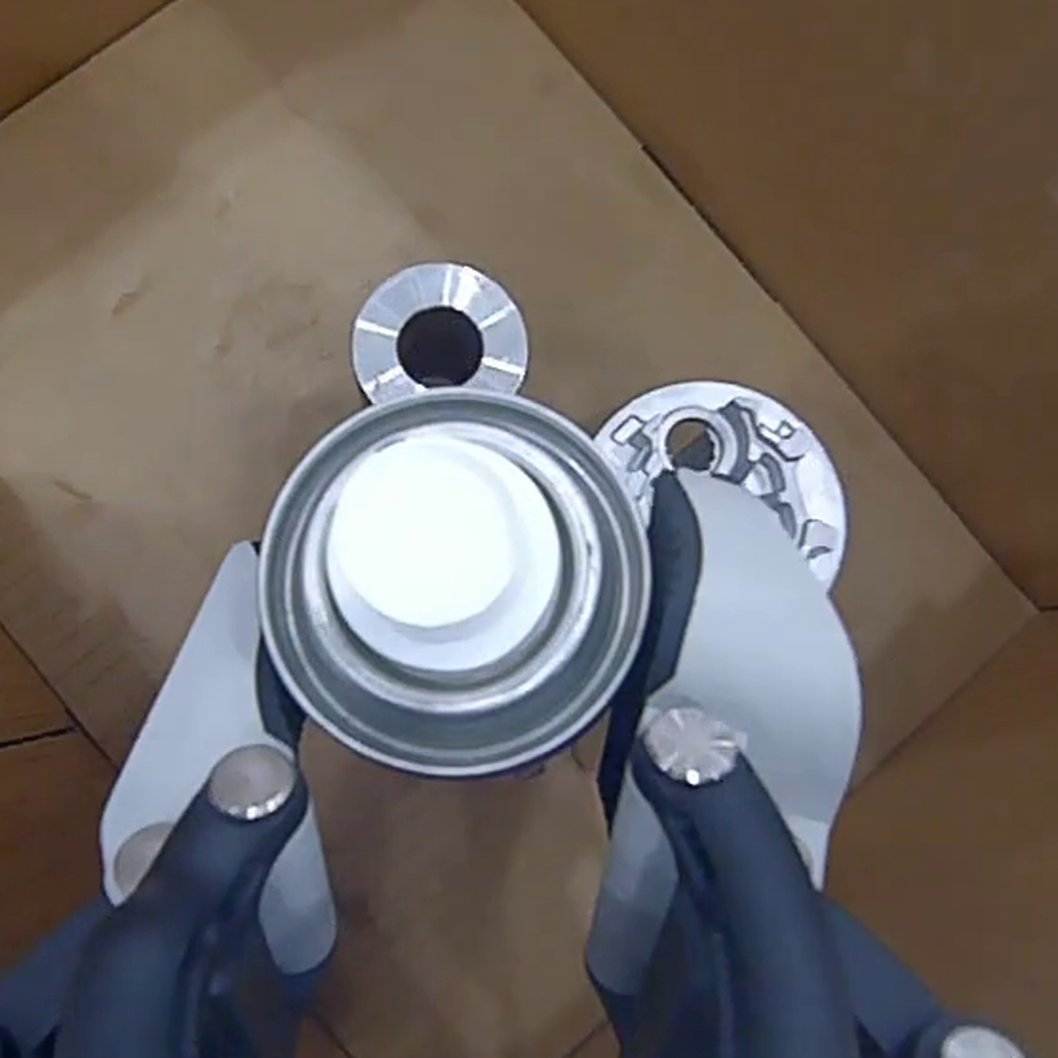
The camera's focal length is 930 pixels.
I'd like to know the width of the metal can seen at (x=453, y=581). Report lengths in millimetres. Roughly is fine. 41 mm.
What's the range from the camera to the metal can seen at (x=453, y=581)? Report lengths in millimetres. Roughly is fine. 91 mm.
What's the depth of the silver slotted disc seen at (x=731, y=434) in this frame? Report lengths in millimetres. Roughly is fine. 237 mm.
